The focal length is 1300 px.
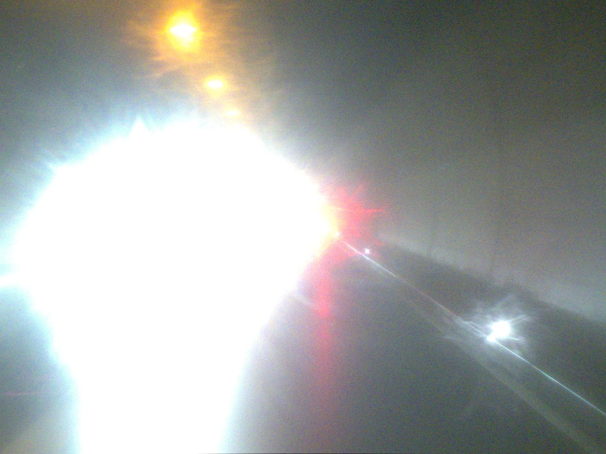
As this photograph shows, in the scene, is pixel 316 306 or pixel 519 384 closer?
pixel 519 384

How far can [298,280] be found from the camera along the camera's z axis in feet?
95.8

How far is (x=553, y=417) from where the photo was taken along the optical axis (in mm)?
9516

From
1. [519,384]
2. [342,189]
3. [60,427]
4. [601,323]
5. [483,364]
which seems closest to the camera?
[60,427]

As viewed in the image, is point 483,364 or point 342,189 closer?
point 483,364

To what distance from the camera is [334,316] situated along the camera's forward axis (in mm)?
29003

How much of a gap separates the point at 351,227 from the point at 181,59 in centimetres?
590

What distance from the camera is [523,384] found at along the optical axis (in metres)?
11.2

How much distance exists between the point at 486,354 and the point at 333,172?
15.6 metres

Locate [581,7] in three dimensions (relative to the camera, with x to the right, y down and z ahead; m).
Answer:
(3.33, -2.61, 15.54)

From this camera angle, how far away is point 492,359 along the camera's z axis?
13220mm

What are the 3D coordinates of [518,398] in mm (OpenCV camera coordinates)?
(1732, 1376, 10438)

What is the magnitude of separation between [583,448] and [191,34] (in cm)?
1742

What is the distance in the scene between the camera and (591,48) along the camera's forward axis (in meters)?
15.5

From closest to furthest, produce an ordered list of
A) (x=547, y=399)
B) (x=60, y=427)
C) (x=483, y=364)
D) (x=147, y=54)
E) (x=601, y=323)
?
(x=60, y=427) → (x=547, y=399) → (x=483, y=364) → (x=601, y=323) → (x=147, y=54)

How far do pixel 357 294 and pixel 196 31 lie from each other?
296 inches

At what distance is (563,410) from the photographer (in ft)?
31.5

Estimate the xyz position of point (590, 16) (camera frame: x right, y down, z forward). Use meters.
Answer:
(3.41, -2.48, 15.38)

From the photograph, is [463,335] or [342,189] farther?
[342,189]

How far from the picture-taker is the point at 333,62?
30.9 metres

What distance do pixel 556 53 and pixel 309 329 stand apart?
12707 mm

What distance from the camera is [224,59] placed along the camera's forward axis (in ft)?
99.0

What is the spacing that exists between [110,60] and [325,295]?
7.68 meters
